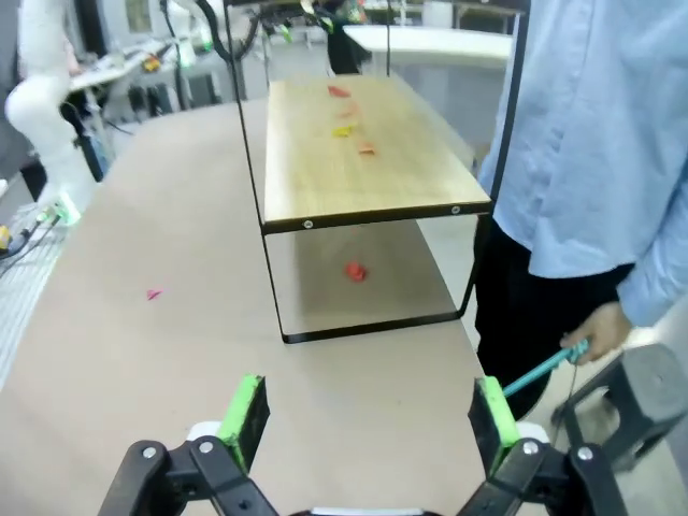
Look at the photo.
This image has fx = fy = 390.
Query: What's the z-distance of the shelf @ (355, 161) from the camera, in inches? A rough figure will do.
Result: 14 inches.
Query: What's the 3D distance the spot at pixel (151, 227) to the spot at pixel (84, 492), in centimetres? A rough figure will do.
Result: 46 centimetres.
